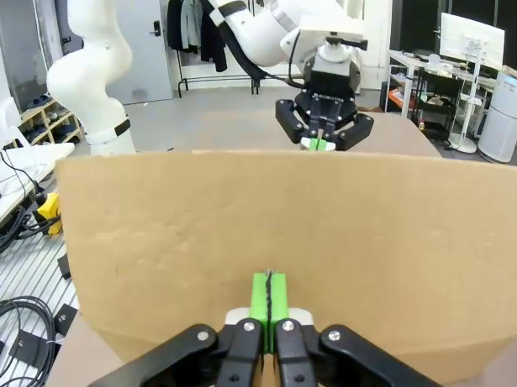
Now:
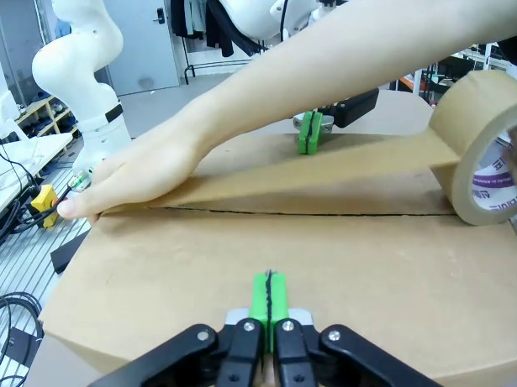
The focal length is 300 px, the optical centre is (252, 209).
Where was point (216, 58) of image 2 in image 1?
[209, 72]
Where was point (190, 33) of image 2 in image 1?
[185, 46]
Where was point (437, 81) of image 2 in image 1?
[426, 100]
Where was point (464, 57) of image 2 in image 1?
[453, 76]
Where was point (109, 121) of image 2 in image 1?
[118, 135]
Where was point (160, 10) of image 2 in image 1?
[156, 23]
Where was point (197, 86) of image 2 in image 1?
[190, 99]
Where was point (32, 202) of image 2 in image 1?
[39, 209]
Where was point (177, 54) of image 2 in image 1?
[172, 67]
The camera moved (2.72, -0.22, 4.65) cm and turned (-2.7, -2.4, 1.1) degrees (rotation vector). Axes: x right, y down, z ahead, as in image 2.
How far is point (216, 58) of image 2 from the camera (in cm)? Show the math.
Same point in image 1: (209, 72)
Lens distortion: too large to triangulate
Estimated depth ~ 364.0 cm
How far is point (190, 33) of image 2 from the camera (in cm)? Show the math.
Same point in image 1: (185, 46)
Lens distortion: too large to triangulate
Estimated depth ~ 320.8 cm
